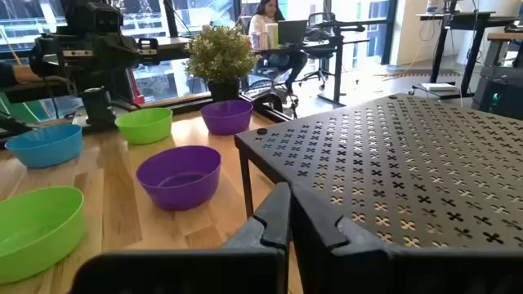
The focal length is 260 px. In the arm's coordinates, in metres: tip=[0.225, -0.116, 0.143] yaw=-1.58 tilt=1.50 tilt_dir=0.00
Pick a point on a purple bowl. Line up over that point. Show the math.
Purple bowl: at (178, 174)
Going straight down, the gripper lands at: (293, 242)
Gap right in the image ≈ -0.165 m
Gap up in the image ≈ 0.281 m
Image right, in the arm's axes = (cos(yaw), sin(yaw)) = (cos(-1.58), sin(-1.58)) = (-0.009, -1.000)
Image up, in the arm's axes = (-sin(yaw), cos(yaw)) = (1.000, -0.009)
Move = gap right × image right + gap up × image up = -0.165 × (-0.009, -1.000) + 0.281 × (1.000, -0.009) = (0.282, 0.162) m
New position = tip + move = (0.225, -0.116) + (0.282, 0.162) = (0.507, 0.046) m
Distance to move = √(0.282² + 0.162²) = 0.325 m
Lined up before moving (within 0.02 m)? 0.325 ≥ 0.02, so no
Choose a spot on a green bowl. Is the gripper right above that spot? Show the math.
Green bowl: at (41, 215)
Going straight down, the gripper lands at: (293, 242)
Gap right in the image ≈ -0.315 m
Gap up in the image ≈ 0.179 m
Image right, in the arm's axes = (cos(yaw), sin(yaw)) = (cos(-1.58), sin(-1.58)) = (-0.009, -1.000)
Image up, in the arm's axes = (-sin(yaw), cos(yaw)) = (1.000, -0.009)
Move = gap right × image right + gap up × image up = -0.315 × (-0.009, -1.000) + 0.179 × (1.000, -0.009) = (0.182, 0.313) m
New position = tip + move = (0.225, -0.116) + (0.182, 0.313) = (0.407, 0.197) m
Distance to move = √(0.182² + 0.313²) = 0.362 m
Lined up (within 0.02 m)? 0.362 ≥ 0.02, so no
